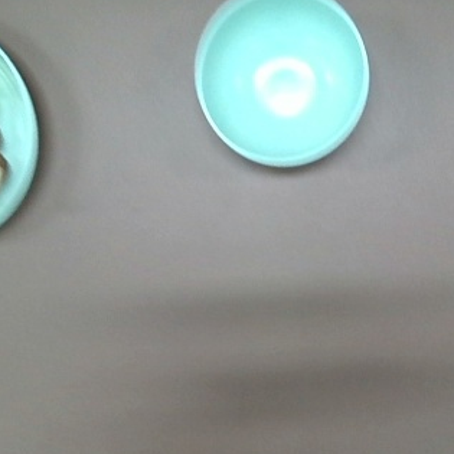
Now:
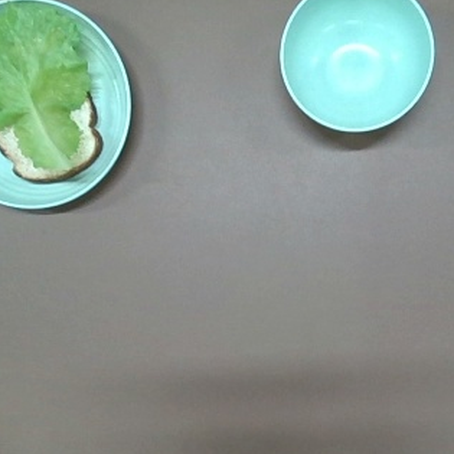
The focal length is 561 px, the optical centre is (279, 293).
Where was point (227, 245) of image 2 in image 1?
[151, 280]
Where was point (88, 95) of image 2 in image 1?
out of view
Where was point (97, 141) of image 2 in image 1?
[1, 168]
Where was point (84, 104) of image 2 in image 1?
out of view
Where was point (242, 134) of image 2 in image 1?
[164, 159]
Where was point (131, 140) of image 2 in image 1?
[42, 165]
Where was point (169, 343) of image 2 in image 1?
[94, 383]
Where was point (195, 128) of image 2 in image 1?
[111, 153]
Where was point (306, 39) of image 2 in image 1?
[228, 55]
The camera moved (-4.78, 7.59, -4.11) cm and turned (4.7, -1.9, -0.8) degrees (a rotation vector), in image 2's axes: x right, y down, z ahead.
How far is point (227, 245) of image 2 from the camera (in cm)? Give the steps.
In image 1: (151, 280)
Lens distortion: small
Without the rotation = (151, 280) rotated by (-4.7, 1.9, 0.8) degrees = (170, 324)
Shift in y = 324 − 245 = 79 px
Pixels from centre = 324 − 293 = 31 px
Depth = (focal length × move down − pixels from centre × move ahead) / shift = (561 × 7.59 − 31 × (-4.11)) / 79 = (4257.99 − (-127.41)) / 79 = 4385.4 / 79 = 55.5 cm
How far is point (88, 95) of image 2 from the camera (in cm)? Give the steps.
In image 1: out of view, so can't triangulate
Estimated depth ≈ 53.9 cm
